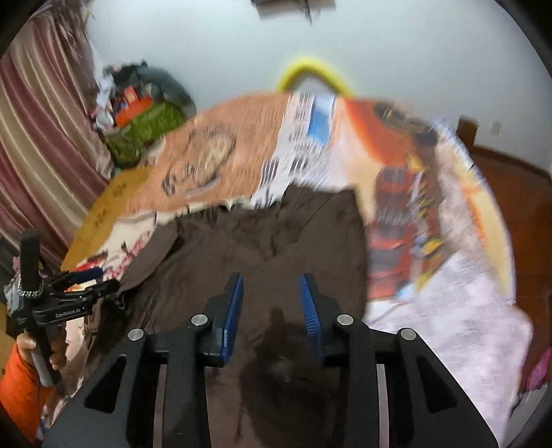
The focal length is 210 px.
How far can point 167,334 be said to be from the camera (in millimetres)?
73

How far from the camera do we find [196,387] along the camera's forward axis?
0.048 meters

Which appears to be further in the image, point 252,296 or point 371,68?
point 371,68

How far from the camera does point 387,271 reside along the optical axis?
160 millimetres

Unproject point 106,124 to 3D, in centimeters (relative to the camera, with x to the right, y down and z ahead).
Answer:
(-127.9, -83.1, 116.9)

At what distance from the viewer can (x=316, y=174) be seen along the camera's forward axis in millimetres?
264

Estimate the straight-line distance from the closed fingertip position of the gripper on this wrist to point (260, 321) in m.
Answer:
0.050

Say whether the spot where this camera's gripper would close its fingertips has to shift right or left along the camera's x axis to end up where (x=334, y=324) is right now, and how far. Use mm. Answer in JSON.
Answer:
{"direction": "right", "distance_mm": 24}

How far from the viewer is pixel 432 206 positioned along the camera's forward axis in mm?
239

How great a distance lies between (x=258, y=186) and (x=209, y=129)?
0.300 m

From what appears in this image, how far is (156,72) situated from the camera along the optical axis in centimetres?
100.1

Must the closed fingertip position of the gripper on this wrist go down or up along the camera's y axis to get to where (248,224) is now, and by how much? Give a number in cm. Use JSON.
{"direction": "up", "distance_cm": 4.3}

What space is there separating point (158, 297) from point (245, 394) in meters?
0.144

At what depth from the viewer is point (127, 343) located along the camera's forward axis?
0.061m

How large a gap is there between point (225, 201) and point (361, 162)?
24.2 centimetres

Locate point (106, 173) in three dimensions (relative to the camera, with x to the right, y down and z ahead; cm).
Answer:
(-131.0, -45.9, 131.3)

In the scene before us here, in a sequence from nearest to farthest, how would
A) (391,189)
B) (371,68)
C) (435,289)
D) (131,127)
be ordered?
(435,289) < (391,189) < (371,68) < (131,127)

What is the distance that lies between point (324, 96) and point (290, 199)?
371 millimetres

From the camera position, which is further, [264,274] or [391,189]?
[391,189]

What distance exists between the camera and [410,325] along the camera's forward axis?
131 millimetres

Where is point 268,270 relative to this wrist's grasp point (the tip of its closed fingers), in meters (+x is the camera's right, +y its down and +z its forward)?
(-0.001, 0.000, 0.065)

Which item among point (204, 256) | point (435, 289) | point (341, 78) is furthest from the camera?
point (341, 78)

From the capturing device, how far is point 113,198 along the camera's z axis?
0.650 m

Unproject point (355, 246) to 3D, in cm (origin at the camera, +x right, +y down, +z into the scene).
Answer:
(7.4, 1.4, 17.1)

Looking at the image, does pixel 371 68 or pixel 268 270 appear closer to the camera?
pixel 268 270

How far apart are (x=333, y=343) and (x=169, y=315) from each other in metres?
0.180

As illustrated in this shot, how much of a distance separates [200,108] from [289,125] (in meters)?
1.266
